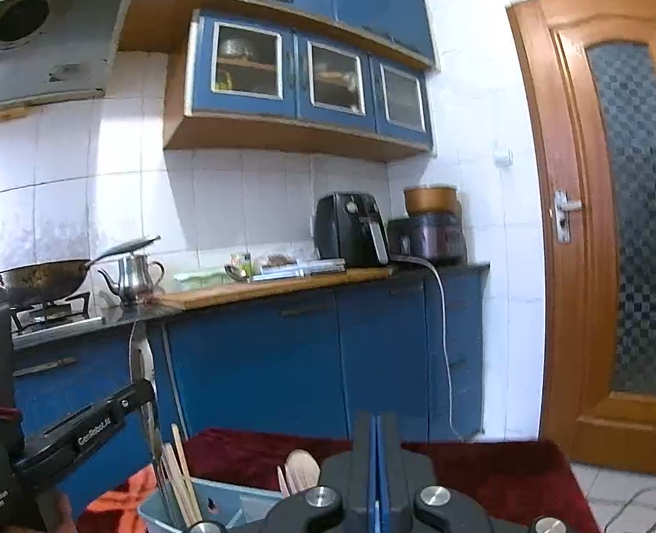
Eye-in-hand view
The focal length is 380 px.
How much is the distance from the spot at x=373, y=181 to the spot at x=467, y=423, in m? Close to 1.218 m.
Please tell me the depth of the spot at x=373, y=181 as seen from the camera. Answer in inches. Its depth is about 71.2 in.
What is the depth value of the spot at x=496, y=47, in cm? Somewhere near 130.8 cm.
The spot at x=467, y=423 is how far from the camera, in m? Looks like 1.420 m.
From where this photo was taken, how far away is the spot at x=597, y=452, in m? 0.995 m or so.
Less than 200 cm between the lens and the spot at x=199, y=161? yes
